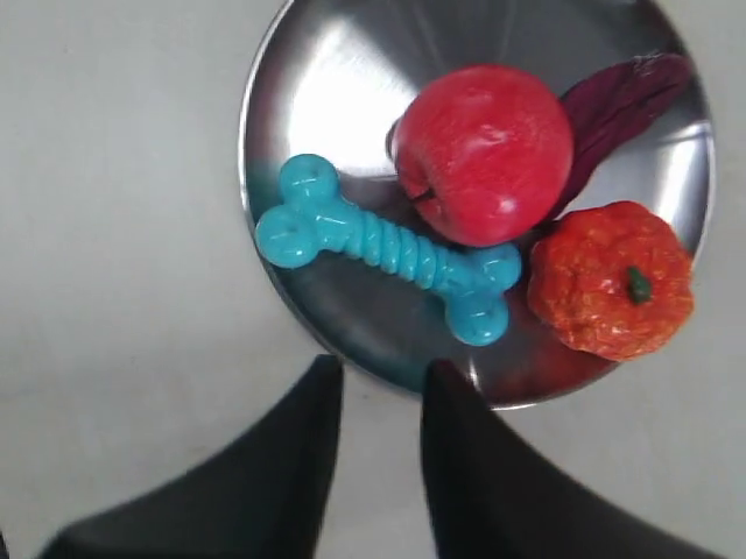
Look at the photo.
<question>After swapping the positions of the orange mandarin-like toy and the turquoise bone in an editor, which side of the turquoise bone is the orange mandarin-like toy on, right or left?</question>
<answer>Left</answer>
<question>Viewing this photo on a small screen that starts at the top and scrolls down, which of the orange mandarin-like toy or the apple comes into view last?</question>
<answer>The orange mandarin-like toy</answer>
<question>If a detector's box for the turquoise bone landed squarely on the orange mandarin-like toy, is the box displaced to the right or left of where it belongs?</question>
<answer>Right</answer>
